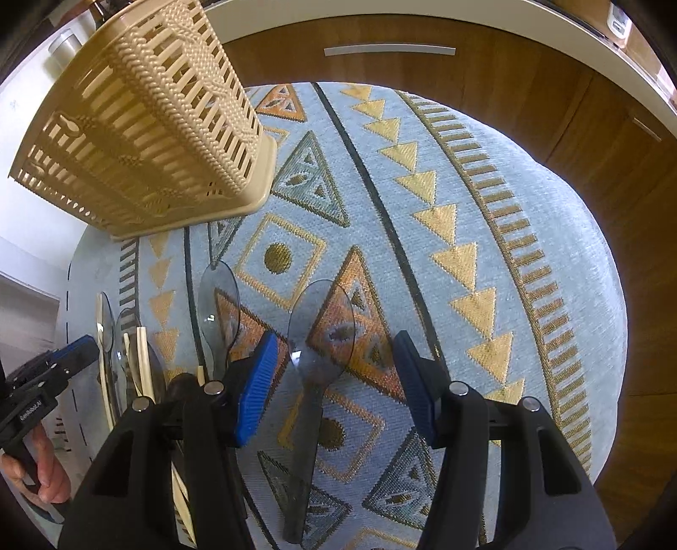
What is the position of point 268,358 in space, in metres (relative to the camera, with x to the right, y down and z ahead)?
(-0.029, 0.035, 0.102)

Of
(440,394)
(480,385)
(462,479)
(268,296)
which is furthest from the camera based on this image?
(268,296)

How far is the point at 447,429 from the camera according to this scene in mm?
62

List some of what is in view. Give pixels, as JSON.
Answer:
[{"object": "pale bar handle", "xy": [389, 48]}]

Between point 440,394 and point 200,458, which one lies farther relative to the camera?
point 440,394

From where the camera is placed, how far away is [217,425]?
6.1 centimetres

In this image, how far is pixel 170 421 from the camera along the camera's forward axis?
0.062m

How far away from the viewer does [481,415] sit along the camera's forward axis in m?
0.062

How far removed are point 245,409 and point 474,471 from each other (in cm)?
6.9

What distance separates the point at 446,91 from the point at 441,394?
1.252ft

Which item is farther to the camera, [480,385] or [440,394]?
[480,385]

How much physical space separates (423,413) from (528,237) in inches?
5.53

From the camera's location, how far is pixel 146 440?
1.90 inches

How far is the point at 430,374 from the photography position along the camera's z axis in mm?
86

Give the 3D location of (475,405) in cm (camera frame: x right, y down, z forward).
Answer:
(4.3, 4.1, 6.6)

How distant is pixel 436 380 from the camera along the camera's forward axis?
83mm

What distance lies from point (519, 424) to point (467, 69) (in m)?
0.389

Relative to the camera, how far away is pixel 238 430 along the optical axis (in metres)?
0.063
